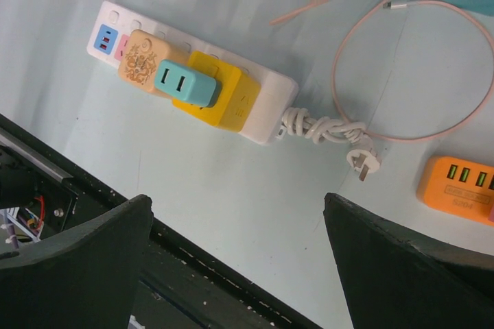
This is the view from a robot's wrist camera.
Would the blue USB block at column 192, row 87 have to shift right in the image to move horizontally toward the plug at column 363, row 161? Yes
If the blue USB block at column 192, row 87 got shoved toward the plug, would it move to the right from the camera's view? Yes
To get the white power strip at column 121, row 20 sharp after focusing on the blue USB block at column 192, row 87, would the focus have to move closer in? No
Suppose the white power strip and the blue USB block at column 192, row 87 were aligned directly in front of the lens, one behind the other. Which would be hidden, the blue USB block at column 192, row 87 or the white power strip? The white power strip
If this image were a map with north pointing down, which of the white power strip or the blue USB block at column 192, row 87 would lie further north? The blue USB block
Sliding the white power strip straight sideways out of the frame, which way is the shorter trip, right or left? Left
